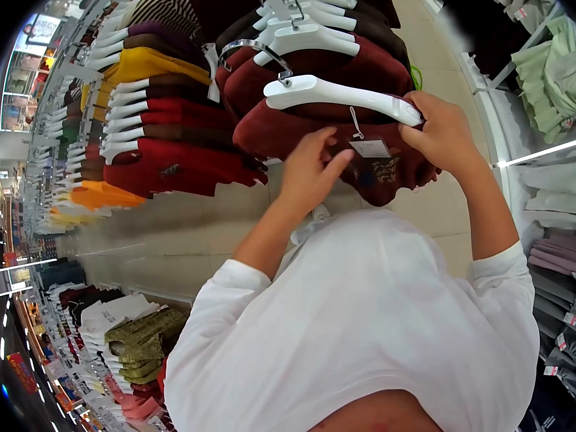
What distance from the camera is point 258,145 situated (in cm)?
41.8

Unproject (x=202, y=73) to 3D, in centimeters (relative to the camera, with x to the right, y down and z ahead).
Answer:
(-27.5, -44.9, 55.0)

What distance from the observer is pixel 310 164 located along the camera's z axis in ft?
0.999

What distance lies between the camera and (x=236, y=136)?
0.396 metres

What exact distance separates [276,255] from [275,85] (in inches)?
9.99

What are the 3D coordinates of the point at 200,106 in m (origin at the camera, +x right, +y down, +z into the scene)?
(-0.249, -0.308, 0.529)

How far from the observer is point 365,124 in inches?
12.26

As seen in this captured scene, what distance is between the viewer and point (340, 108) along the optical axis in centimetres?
29.0

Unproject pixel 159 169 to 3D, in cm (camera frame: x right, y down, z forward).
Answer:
(-43.9, -16.1, 65.3)

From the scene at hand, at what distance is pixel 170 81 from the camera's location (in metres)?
0.499

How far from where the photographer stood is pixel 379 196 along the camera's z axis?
680 millimetres

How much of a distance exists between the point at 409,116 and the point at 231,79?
0.350 meters

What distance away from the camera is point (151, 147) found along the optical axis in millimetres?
467

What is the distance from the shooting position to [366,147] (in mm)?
385
